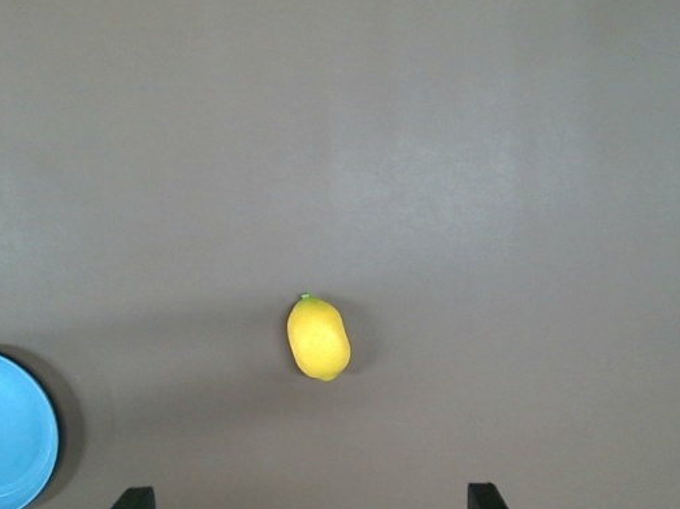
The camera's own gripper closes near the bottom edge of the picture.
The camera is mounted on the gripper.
1. Am I, at my fingertips, closer than 90 cm to the lemon? Return JSON.
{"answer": true}
